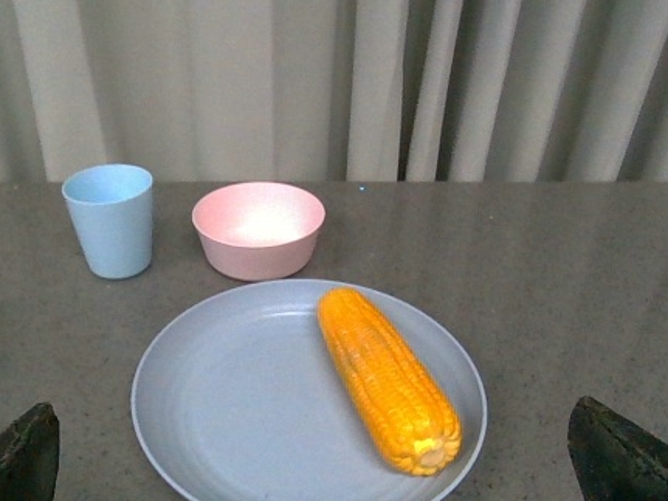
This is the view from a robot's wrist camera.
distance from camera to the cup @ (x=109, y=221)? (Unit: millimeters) 505 mm
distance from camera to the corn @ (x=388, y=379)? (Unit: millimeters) 372 mm
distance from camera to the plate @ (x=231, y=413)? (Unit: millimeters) 407 mm
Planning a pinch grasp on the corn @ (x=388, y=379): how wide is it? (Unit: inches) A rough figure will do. 2 in
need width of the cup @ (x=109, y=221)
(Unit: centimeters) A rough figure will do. 7 cm
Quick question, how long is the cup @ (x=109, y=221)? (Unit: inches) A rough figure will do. 4 in
